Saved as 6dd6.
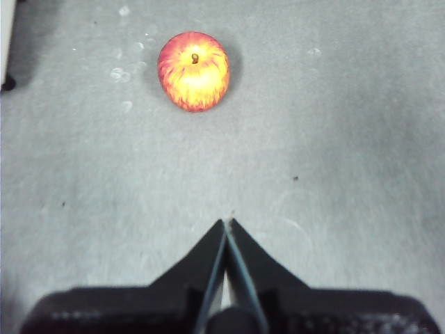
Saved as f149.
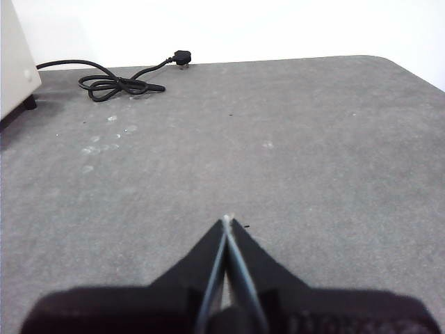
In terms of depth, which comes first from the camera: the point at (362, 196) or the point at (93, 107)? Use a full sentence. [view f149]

When the point at (362, 196) and the point at (93, 107) are compared by distance to the camera, the closer is the point at (362, 196).

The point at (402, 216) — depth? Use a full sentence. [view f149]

Seen from the camera, the point at (402, 216) lies at a depth of 299 millimetres.

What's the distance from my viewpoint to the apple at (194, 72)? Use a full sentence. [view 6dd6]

The z-distance from the camera to the apple at (194, 72) is 308 millimetres.

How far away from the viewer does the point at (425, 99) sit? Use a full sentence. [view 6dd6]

Seen from the camera, the point at (425, 99) lies at a depth of 330 millimetres.

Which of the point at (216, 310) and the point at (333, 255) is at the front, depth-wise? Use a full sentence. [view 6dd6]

Weighing the point at (216, 310) against the point at (333, 255) for camera distance, the nearer is the point at (216, 310).

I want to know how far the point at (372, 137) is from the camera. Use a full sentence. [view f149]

The camera sees the point at (372, 137) at a depth of 423 millimetres.

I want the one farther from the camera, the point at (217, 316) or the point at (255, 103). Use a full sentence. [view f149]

Looking at the point at (217, 316) and the point at (255, 103), the one further back is the point at (255, 103).

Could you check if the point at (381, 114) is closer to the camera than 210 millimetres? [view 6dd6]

No

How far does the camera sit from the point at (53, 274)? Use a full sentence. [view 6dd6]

The point at (53, 274) is at a depth of 320 millimetres.

